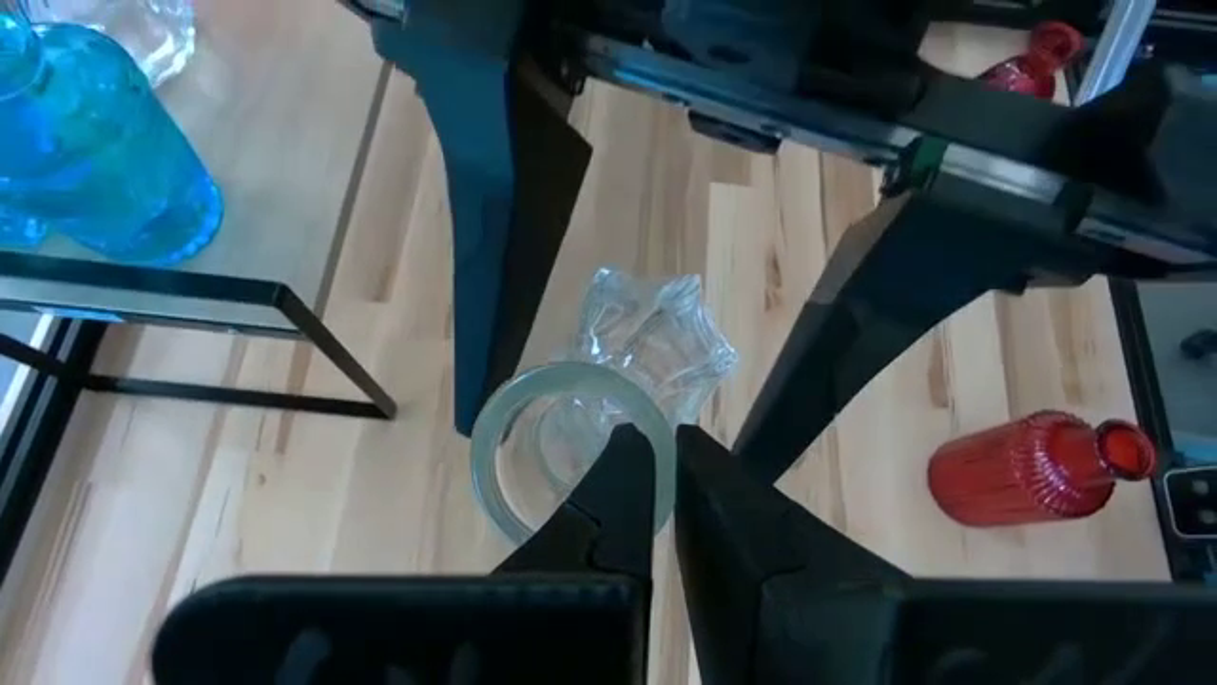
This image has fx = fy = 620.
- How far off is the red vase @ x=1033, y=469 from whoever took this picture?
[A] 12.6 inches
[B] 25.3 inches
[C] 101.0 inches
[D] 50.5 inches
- A
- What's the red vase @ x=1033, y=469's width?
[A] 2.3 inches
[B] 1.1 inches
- A
